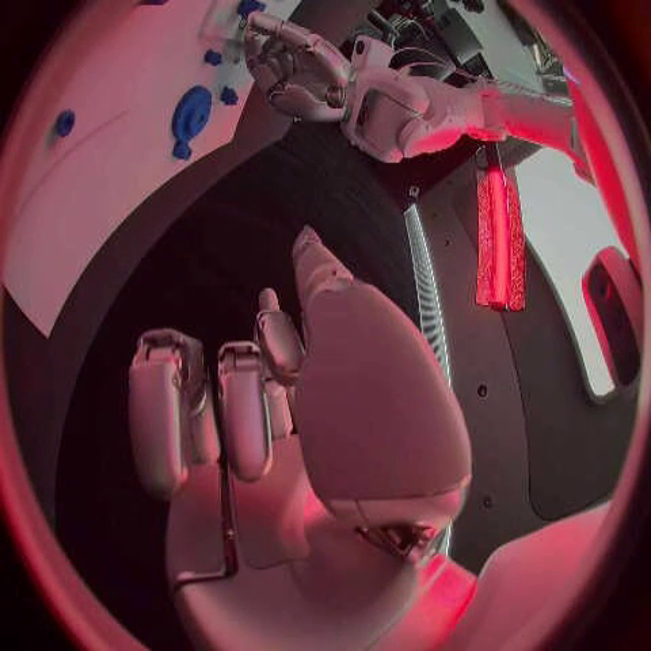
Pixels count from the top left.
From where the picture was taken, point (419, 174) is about 215cm away.
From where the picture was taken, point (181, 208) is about 26cm away.
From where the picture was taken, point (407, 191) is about 238cm away.
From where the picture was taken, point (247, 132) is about 32cm away.
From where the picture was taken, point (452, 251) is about 158cm away.
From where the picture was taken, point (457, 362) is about 120cm away.
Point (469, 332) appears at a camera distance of 120cm.
